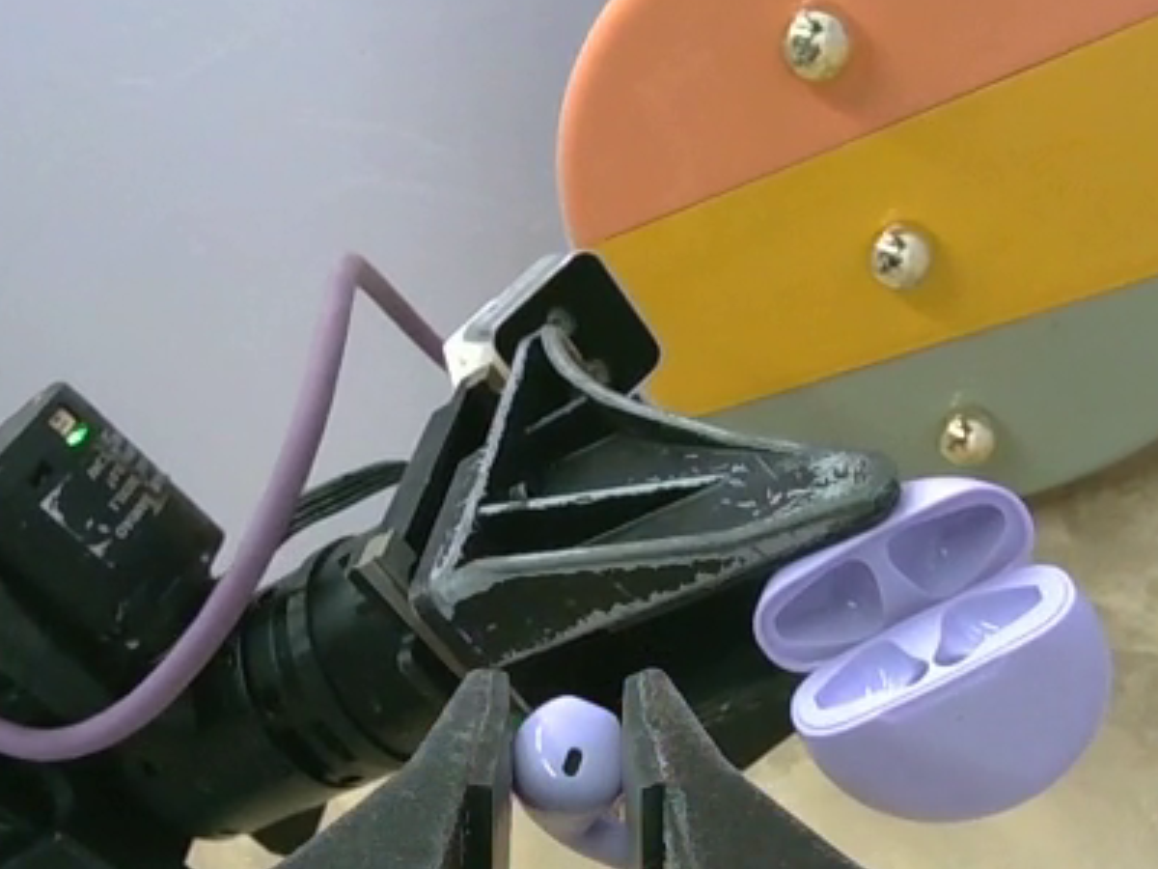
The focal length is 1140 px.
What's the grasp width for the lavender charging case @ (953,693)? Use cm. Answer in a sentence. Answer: The real-world width of the lavender charging case @ (953,693) is close to 4.7 centimeters.
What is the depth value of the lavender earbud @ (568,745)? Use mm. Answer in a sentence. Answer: The lavender earbud @ (568,745) is at a depth of 141 millimeters.
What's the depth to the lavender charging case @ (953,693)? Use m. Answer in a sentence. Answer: The depth of the lavender charging case @ (953,693) is 0.171 meters.
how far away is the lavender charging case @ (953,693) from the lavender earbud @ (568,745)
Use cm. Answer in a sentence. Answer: Measured point to point, the lavender earbud @ (568,745) and the lavender charging case @ (953,693) are 6.5 centimeters apart.
